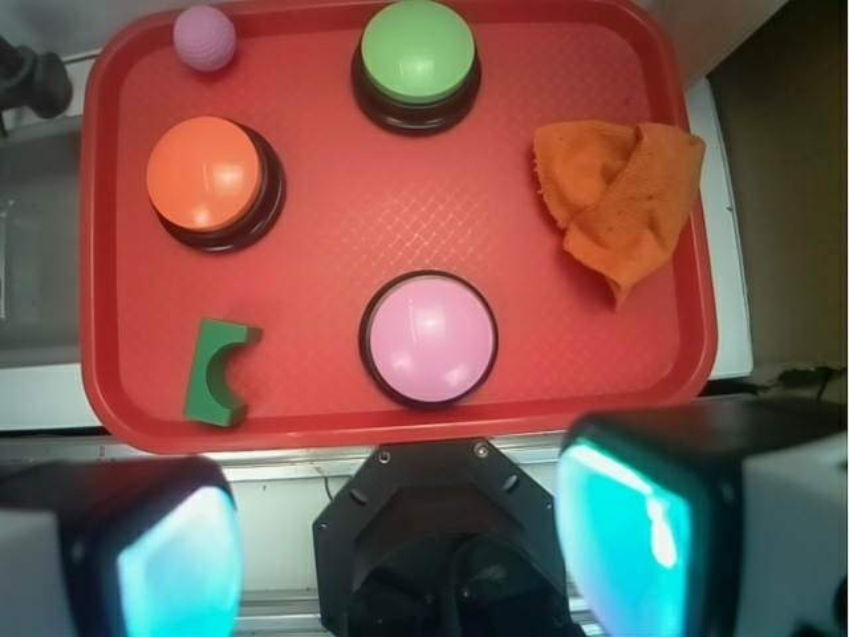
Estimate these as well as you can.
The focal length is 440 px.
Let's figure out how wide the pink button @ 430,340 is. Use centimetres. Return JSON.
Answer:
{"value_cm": 8.2}
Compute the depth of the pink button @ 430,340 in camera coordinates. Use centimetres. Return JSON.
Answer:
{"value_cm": 25.4}
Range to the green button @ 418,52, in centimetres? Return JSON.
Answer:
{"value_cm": 26.3}
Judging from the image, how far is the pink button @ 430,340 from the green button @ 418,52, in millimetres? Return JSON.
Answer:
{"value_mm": 178}
